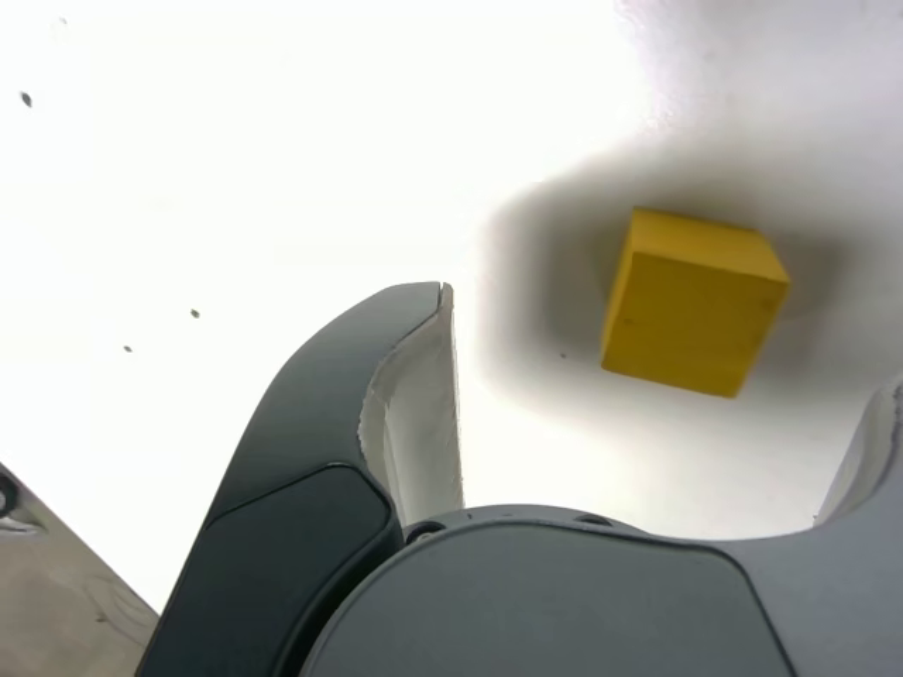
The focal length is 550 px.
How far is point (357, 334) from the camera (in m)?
0.10
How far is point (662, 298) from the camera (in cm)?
15.4
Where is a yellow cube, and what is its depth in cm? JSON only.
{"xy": [700, 285], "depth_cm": 15.0}
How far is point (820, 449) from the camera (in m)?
0.21
